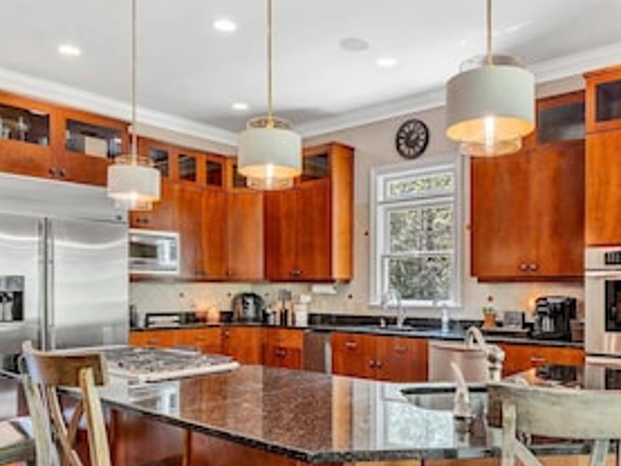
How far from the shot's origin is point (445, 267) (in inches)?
207

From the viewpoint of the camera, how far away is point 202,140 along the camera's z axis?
6.59 m

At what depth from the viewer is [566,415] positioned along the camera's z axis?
3.64ft

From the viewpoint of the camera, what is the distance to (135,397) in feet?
6.98

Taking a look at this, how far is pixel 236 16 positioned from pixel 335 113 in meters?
2.07

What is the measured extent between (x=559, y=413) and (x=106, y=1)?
12.0 feet

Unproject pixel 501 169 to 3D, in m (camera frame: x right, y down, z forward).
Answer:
(1.47, -0.47, 4.53)

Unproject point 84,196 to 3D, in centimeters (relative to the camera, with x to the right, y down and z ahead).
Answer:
(-180, -26, 505)

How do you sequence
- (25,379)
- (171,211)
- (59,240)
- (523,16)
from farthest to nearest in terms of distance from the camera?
(171,211)
(59,240)
(523,16)
(25,379)

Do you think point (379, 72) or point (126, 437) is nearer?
point (126, 437)

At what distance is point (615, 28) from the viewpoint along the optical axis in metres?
3.96

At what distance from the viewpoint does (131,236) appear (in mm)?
5485

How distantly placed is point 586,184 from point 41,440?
346 centimetres

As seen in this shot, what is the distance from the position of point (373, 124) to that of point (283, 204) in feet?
3.95

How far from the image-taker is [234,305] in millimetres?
6624

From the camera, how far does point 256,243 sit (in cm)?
629

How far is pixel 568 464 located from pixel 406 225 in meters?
3.97

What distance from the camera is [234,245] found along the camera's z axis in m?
6.23

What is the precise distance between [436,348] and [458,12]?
90.6 inches

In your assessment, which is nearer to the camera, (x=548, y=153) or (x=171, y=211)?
(x=548, y=153)

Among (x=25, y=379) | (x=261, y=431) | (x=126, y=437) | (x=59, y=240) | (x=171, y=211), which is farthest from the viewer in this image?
(x=171, y=211)

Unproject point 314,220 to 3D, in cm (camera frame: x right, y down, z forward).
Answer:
(7, -9, 588)
